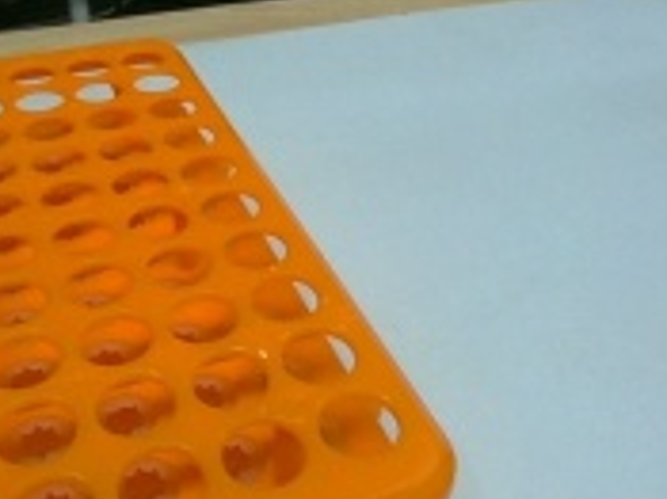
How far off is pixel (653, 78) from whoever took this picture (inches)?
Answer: 18.0 inches
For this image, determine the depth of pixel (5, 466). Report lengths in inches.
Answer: 7.0 inches
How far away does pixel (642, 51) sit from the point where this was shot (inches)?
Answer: 19.0 inches
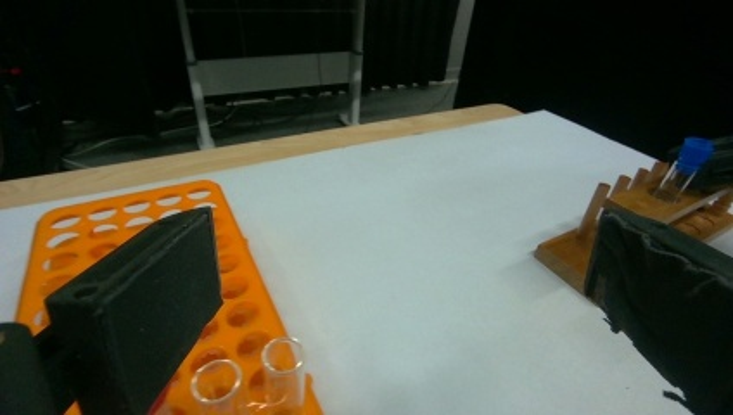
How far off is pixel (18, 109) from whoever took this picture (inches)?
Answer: 52.7 inches
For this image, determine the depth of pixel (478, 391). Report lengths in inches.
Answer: 9.2 inches
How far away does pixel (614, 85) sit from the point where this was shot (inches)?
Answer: 40.3 inches
